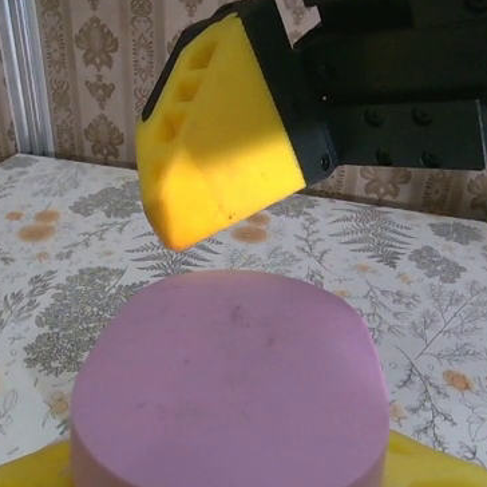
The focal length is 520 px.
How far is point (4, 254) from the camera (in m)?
0.539
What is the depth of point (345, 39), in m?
0.155
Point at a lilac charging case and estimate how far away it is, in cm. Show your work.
Location: (228, 403)
Endpoints: (71, 428), (388, 428)
Apparent size = 388 − 71 = 317 px
Actual size ≈ 3.5 cm
Distance = focal length × actual size ÷ apparent size = 520 × 3.5 ÷ 317 = 5.7 cm
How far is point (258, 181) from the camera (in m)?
0.154
